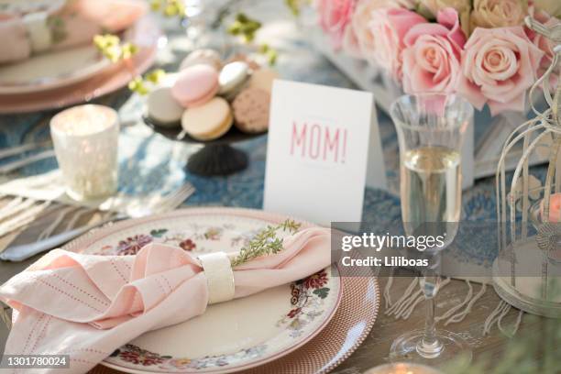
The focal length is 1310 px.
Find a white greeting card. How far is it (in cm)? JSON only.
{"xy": [318, 151], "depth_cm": 121.9}
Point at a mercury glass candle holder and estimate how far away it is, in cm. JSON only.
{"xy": [87, 149], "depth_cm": 127.1}
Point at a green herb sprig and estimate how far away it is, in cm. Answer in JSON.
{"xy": [265, 242], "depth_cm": 108.2}
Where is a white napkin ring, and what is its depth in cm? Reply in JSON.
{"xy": [218, 277], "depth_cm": 105.6}
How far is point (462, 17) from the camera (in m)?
1.175
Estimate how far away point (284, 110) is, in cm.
122.8
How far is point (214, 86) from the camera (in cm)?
130.2
